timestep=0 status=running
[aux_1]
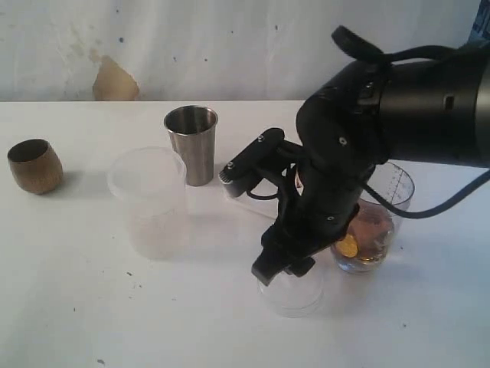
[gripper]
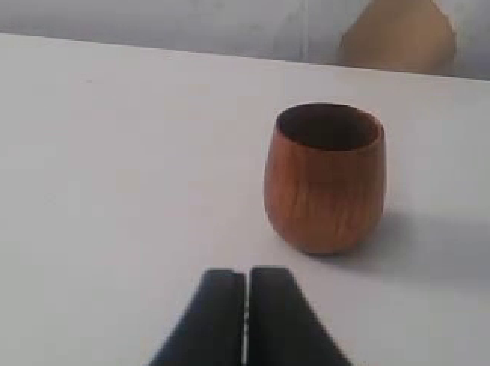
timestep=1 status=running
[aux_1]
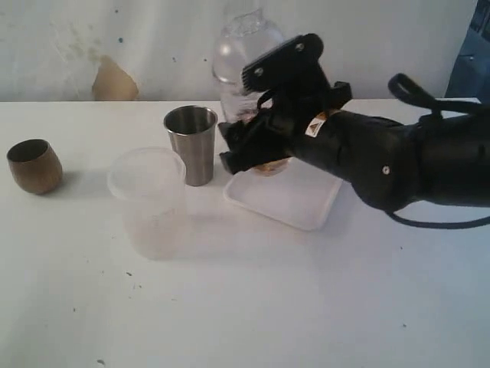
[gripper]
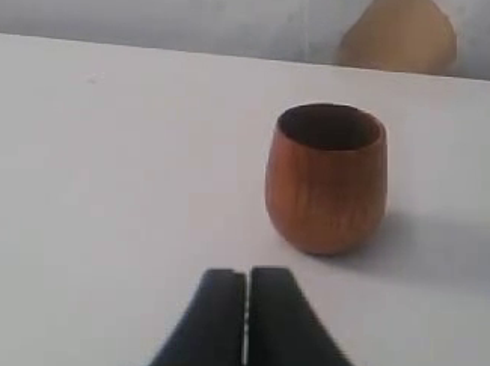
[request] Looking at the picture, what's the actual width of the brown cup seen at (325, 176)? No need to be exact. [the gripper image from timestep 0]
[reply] 7 cm
